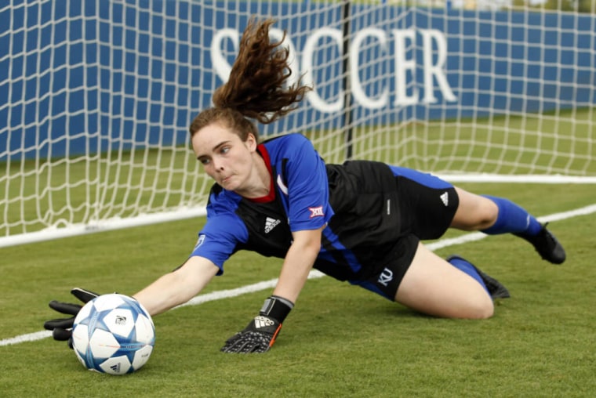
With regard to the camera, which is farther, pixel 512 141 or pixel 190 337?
pixel 512 141

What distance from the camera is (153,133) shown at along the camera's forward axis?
22219mm

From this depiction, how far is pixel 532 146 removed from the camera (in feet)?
92.1

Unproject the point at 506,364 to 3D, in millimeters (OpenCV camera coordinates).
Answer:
(797, 635, 7512)

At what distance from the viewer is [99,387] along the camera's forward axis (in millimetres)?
7113

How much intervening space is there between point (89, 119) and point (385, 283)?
1294 cm

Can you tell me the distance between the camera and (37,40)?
1527 centimetres

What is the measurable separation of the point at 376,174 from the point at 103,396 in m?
3.04

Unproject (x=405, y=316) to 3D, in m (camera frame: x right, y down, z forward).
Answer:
(0.52, 0.57, 9.51)

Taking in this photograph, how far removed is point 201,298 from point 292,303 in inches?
89.0

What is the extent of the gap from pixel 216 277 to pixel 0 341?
3.24 metres

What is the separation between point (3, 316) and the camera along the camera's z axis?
31.8ft

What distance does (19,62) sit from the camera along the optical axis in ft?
51.6

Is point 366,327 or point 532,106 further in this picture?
point 532,106

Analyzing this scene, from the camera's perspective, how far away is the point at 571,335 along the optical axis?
8375 millimetres

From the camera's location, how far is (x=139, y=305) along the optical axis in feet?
25.4

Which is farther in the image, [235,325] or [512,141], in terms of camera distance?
[512,141]

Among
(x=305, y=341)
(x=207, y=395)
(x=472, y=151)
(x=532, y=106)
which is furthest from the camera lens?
(x=532, y=106)

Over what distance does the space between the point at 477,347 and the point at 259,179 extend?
1.28 m

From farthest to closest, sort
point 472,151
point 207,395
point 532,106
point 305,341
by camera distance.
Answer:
point 532,106, point 472,151, point 305,341, point 207,395

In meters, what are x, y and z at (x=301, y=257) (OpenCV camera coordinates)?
(0.02, 0.25, 8.35)

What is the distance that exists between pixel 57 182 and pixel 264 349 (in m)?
11.3

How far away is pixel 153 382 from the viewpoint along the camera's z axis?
7.23m
